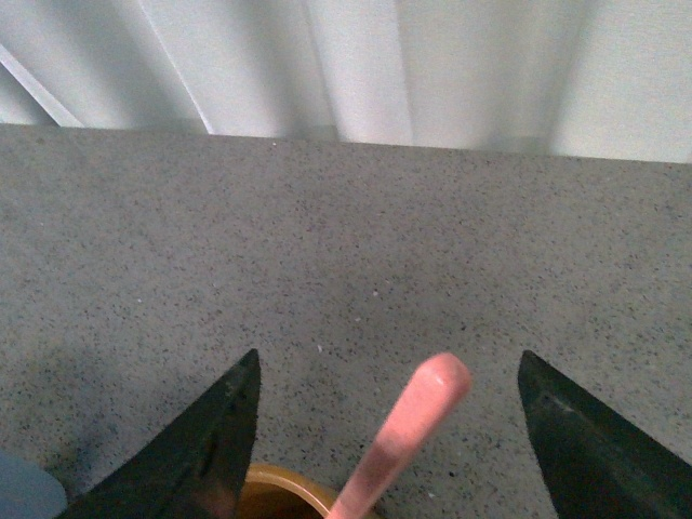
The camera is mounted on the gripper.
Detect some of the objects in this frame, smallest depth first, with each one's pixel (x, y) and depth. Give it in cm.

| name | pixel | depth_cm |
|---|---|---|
| pink stick | [438, 384] | 6.4 |
| white curtain | [612, 79] | 29.7 |

